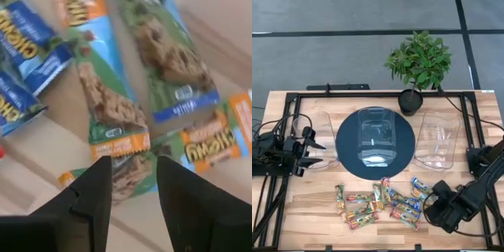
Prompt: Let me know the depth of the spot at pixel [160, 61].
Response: 15.2cm

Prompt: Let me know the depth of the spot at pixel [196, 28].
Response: 15.9cm

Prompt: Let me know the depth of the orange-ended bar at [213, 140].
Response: 15.8cm

